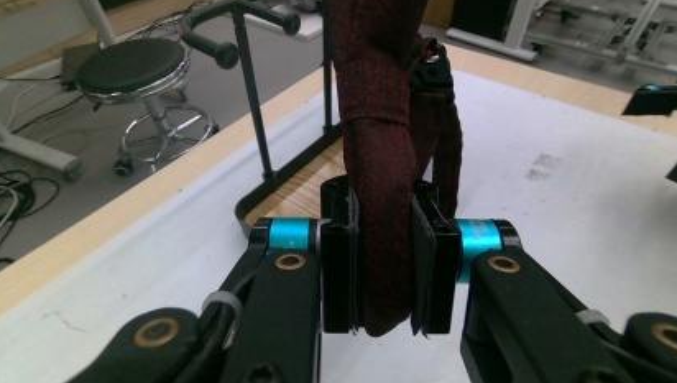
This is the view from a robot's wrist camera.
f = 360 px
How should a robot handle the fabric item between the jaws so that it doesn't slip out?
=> Keep the jaws closed firmly on the fabric and move it slowly, without snagging it on the nearby rack.
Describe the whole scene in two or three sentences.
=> A black gripper with bright blue parts holds a dark red piece of fabric above a table with a white surface and a wooden edge. Behind the fabric is a black metal rack with a wooden base. A round black stool on wheels and some loose cables are on the grey floor in the background.
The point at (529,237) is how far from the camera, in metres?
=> 0.318 m
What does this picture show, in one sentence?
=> It shows a robot gripper grasping a dark red strip of fabric beside a black rack on a white-topped table.
